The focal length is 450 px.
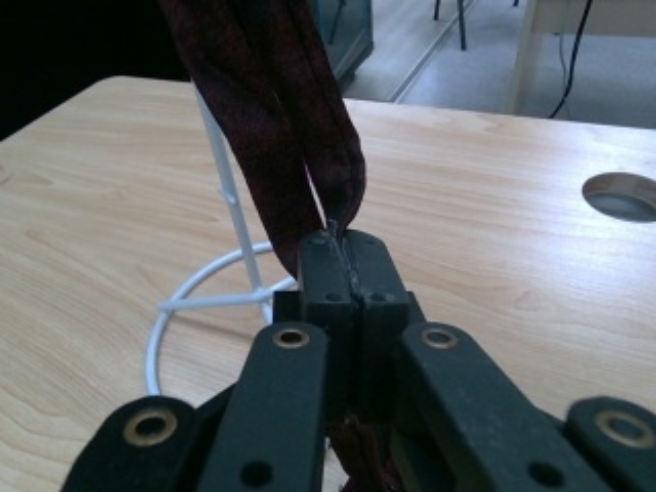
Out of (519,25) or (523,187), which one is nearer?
(523,187)

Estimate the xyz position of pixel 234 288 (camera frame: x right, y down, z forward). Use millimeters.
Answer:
(-56, 25, 262)

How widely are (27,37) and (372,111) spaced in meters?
0.623

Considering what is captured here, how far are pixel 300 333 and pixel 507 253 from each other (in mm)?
216

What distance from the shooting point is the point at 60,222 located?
32.8cm

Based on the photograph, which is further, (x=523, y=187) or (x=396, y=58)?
(x=396, y=58)

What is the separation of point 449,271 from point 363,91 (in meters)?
1.729

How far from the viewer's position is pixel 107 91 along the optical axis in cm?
50.4

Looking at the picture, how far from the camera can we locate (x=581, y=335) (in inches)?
8.62

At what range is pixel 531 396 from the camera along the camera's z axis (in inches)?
7.87

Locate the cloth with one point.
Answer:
(279, 124)

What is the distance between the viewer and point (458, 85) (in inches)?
70.32

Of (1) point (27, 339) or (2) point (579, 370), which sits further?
(1) point (27, 339)

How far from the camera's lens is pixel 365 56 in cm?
204.1

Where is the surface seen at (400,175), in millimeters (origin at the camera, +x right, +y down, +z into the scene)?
(52, -51, 323)

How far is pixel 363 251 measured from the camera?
0.106 metres

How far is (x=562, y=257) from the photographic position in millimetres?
255

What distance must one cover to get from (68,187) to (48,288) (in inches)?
4.71
